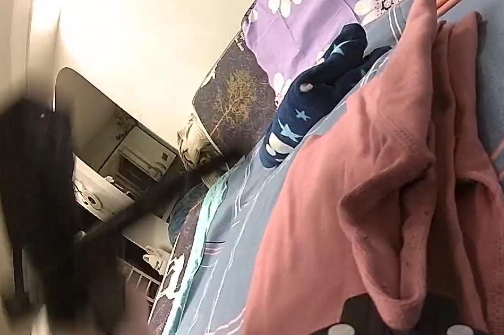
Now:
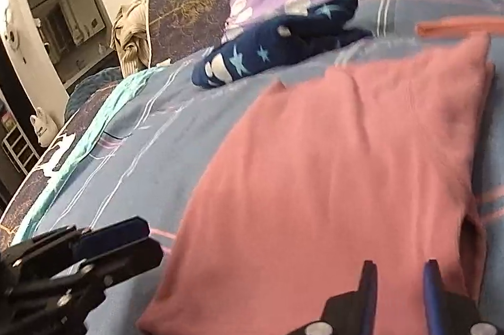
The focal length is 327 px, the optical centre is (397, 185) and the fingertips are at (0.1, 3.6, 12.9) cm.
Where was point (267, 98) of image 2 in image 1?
[302, 154]
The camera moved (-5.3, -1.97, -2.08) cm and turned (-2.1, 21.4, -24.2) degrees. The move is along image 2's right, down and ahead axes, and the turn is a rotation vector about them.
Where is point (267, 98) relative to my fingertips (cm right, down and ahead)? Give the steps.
In image 1: (302, 154)
Lens distortion: too large to triangulate
Estimated depth ≈ 27.6 cm
Right of the camera ≈ -11.9 cm
Down from the camera ≈ -8.0 cm
From the fingertips = (right, down, depth) − fingertips = (-11.9, -8.0, 27.6) − (0.1, 3.6, 12.9) = (-12.0, -11.6, 14.7) cm
If I closed now, would that point be between the fingertips? no
